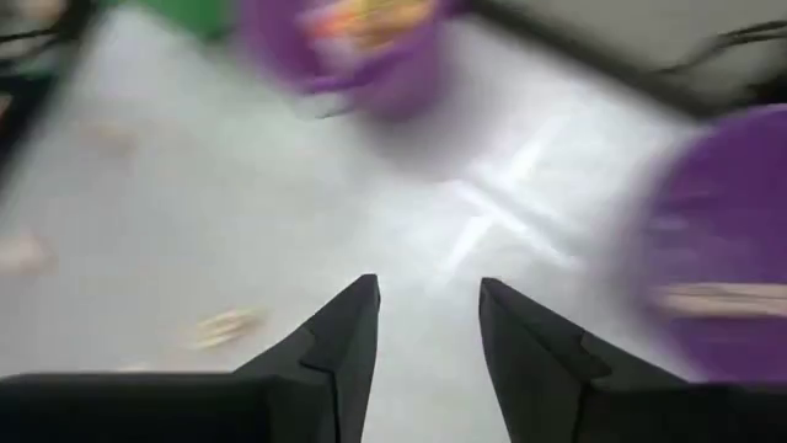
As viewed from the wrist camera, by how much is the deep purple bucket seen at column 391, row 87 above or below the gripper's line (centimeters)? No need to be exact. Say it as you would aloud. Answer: Up: four centimetres
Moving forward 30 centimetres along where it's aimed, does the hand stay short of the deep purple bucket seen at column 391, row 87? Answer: No
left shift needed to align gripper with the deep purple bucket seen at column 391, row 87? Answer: Yes
